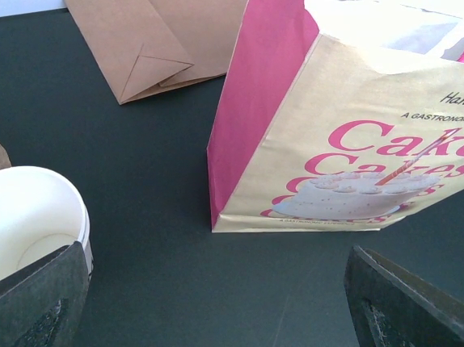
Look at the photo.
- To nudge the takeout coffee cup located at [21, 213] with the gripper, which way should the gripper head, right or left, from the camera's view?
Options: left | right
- left
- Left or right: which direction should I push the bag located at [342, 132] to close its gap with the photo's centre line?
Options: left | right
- left
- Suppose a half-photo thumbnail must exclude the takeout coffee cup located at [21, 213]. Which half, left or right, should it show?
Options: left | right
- right
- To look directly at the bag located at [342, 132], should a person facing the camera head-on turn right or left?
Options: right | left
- left
